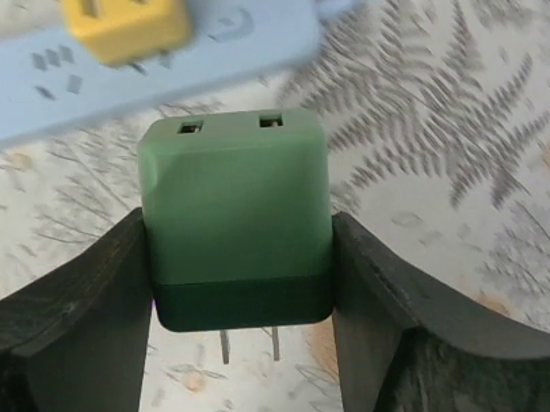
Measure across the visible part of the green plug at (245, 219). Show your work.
Real span ~ 3.9 cm
Edges: (146, 227), (329, 213)
Apparent span = sqrt((329 - 146)**2 + (227 - 213)**2) = 184 px
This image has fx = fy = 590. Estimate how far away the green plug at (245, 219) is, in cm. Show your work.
Depth = focal length * real span / apparent span = 590 * 3.9 / 184 = 12.5 cm
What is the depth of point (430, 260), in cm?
26.3
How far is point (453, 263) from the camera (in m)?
0.262
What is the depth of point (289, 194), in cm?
12.2
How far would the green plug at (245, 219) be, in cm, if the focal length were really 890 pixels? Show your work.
Depth = focal length * real span / apparent span = 890 * 3.9 / 184 = 18.9 cm
